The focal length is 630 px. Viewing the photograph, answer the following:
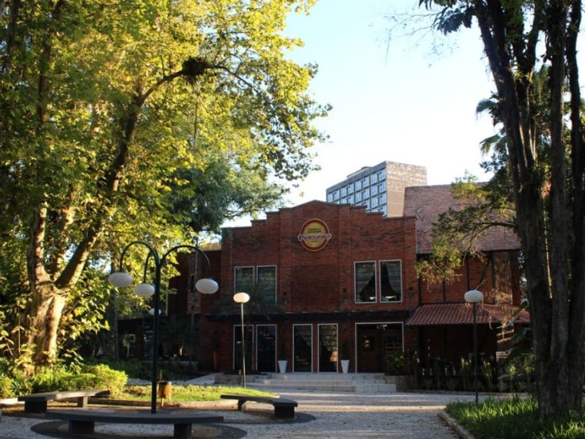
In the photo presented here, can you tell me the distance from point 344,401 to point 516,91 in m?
12.2

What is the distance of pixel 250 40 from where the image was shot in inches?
655

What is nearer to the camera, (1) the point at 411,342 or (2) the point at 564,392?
(2) the point at 564,392

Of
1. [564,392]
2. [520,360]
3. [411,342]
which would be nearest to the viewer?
[564,392]

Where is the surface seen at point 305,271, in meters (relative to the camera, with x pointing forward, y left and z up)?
(30.01, -0.60, -2.46)

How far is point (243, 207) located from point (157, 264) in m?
25.0

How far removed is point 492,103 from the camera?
14.4 m

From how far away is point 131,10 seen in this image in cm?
1355

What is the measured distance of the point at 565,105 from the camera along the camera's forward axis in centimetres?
1253

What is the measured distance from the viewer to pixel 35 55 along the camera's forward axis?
11.8m

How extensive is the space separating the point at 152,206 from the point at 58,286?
316cm

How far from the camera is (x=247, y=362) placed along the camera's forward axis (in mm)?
29760

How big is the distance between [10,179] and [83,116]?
4.52m

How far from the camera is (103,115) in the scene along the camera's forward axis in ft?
52.8

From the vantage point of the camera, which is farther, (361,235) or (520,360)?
(361,235)

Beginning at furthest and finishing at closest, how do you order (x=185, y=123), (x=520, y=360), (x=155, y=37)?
1. (x=520, y=360)
2. (x=185, y=123)
3. (x=155, y=37)

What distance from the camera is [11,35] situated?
10853 millimetres

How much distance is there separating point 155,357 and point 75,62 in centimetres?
683

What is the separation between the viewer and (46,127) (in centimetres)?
1178

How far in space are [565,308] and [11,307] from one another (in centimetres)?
1366

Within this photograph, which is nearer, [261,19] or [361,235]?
[261,19]

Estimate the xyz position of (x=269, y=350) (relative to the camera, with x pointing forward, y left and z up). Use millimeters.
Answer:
(30043, 1067, -6245)

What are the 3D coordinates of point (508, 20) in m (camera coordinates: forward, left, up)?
(9.19, -3.18, 2.92)
